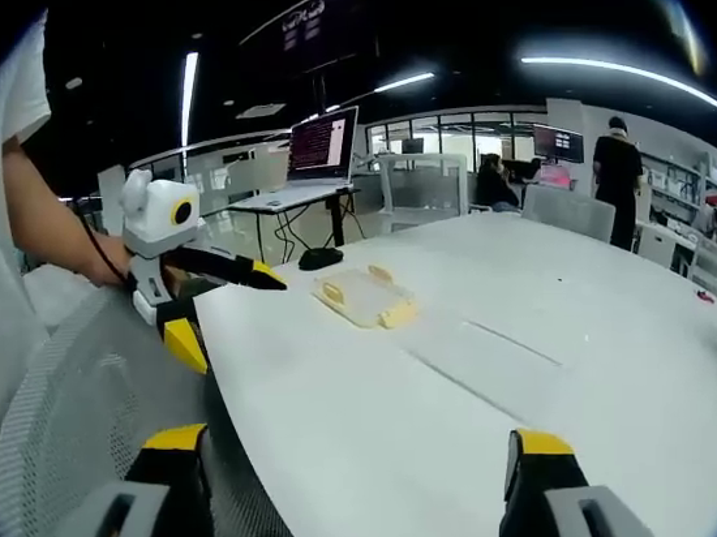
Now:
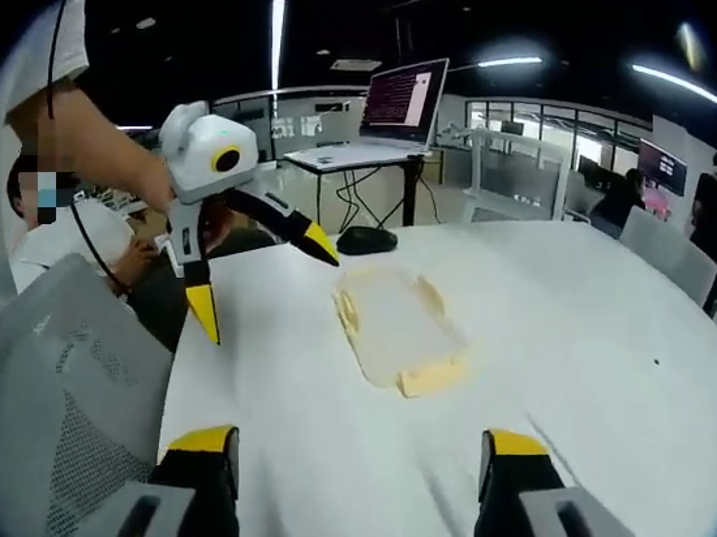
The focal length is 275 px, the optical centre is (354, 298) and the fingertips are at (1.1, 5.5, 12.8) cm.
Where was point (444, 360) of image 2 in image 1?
[403, 303]
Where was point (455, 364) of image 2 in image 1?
[410, 304]
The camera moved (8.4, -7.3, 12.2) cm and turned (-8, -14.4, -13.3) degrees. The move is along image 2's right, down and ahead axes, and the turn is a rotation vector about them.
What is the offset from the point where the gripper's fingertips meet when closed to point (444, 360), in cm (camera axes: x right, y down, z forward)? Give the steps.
Match in image 1: (403, 303)
Lens distortion: small
Corrected for the turn = (403, 303) rotated by (8, 14.4, 13.3) degrees = (481, 284)
Parallax in y = 284 - 360 = -76 px
Pixels from centre = 284 - 298 = -14 px
Depth = (focal length * move down - pixels from centre * move ahead) / parallax = (275 * (-7.3) - (-14) * 12.2) / (-76) = (-2007.5 - (-170.8)) / (-76) = -1836.7 / (-76) = 24.2 cm
Right of the camera ~ 8.3 cm
Down from the camera ~ 5.8 cm
Offset = (right, down, depth) - fingertips = (8.3, 5.8, 24.2) - (1.1, 5.5, 12.8) = (7.2, 0.3, 11.4) cm
Between the fingers? no
